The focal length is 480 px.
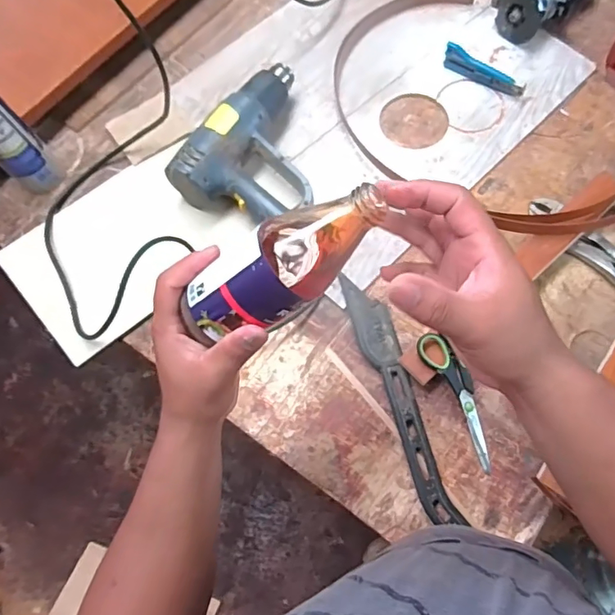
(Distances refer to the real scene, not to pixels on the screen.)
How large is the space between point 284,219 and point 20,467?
5.119 feet

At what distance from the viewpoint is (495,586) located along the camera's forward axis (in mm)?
307

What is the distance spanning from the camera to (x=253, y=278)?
0.335 m

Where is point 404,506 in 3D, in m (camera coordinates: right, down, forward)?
(0.122, 0.247, 0.564)

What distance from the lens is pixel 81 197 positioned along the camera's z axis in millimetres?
811

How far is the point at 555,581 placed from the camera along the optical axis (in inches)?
12.88

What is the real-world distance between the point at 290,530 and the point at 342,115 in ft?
3.627

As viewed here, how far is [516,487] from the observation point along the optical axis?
0.553 m

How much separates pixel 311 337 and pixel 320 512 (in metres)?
0.890

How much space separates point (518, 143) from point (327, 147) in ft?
1.003

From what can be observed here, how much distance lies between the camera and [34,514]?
1513mm

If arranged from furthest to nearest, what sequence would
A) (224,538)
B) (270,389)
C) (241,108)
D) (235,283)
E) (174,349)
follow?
1. (224,538)
2. (241,108)
3. (270,389)
4. (174,349)
5. (235,283)

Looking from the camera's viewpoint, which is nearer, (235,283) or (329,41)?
(235,283)

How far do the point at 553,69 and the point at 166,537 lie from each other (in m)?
0.894

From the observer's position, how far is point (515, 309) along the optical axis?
26.2 cm

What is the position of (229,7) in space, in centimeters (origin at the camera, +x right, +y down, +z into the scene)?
(-12.5, -52.7, 95.2)

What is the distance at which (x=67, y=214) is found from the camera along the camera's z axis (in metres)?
0.794

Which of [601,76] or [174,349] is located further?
[601,76]

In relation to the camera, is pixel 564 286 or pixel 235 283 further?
pixel 564 286

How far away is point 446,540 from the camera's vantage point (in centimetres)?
38.1

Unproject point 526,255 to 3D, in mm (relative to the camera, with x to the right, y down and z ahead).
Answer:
(311, -73, 651)

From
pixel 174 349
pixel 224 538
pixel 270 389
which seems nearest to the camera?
pixel 174 349

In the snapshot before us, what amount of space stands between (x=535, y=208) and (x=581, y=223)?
2.77 inches
